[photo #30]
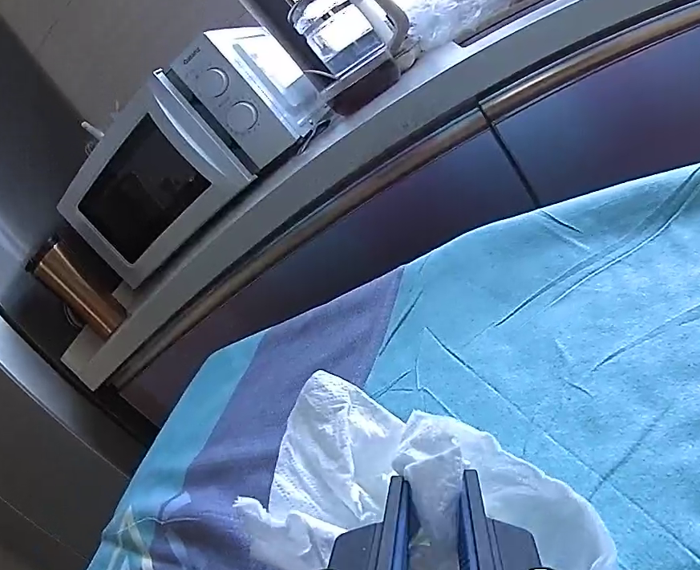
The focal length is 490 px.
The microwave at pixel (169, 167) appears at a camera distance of 30.6 in.
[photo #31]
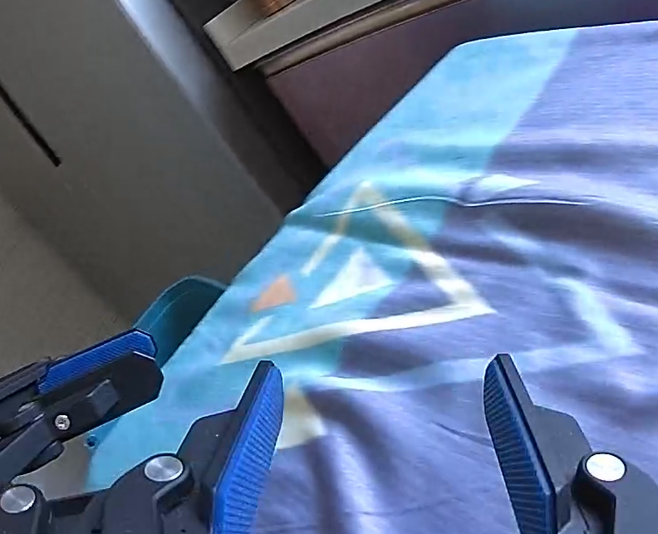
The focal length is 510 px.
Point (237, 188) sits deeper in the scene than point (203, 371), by 19.6 in.
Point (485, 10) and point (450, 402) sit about 18.9 in from each other.
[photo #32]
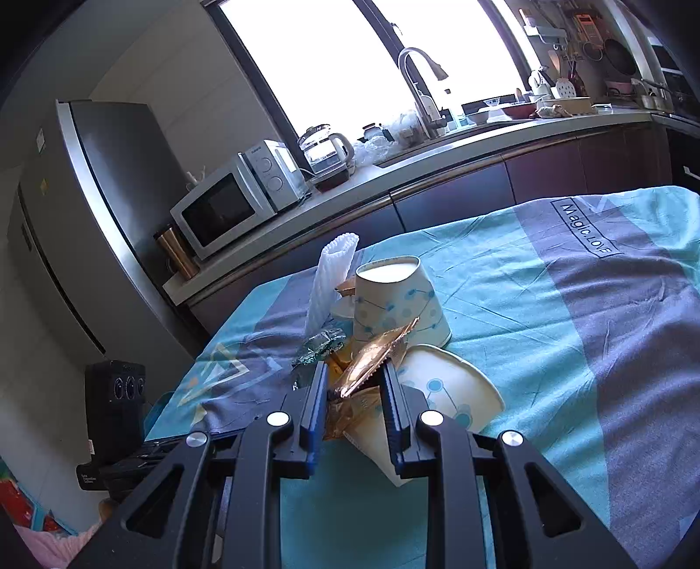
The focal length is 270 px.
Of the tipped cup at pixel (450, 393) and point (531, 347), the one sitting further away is point (531, 347).
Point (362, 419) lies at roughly 5.4 in from the camera.
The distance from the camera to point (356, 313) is 8.4 in.
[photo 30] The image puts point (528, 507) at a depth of 4.3 in.
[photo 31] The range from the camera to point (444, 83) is 14.7 in.
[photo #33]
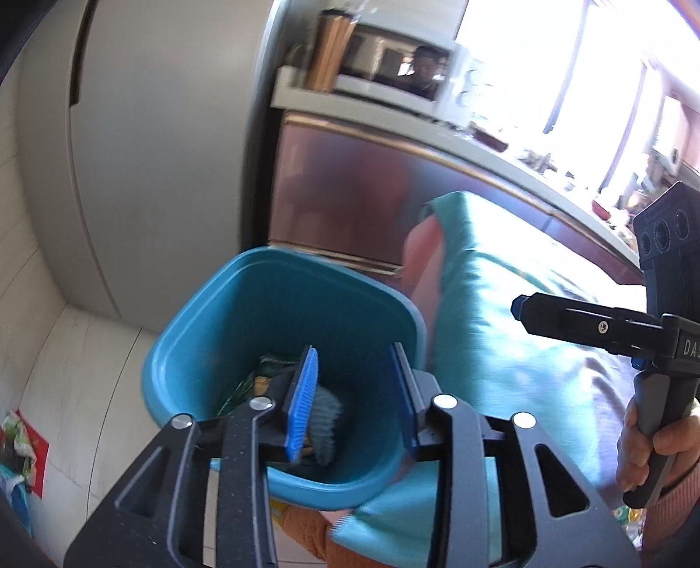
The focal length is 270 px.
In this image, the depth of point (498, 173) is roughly 20.6 in.
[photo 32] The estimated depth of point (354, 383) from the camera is 4.6 in.
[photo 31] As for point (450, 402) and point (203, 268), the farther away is point (203, 268).
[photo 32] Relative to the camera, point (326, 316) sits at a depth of 11.9 in.
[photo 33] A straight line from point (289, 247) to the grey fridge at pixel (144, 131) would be 18.0 in long.
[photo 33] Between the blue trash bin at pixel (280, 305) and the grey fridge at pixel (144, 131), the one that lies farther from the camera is the grey fridge.
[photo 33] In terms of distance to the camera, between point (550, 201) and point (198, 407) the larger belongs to point (550, 201).
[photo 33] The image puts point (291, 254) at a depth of 10.1 in.
